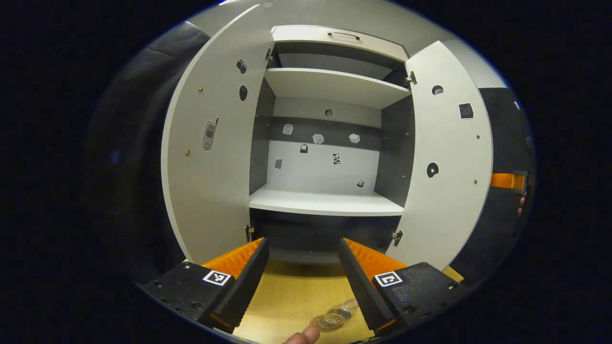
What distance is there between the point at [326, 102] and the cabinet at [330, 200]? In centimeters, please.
47.0 centimeters
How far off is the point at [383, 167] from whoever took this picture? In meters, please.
0.582 meters
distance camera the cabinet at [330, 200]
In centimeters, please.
46.8 centimeters
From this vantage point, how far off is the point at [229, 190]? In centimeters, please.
26.3 centimeters
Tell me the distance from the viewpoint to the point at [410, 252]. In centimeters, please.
28.8 centimeters
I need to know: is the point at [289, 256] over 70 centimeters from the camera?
no
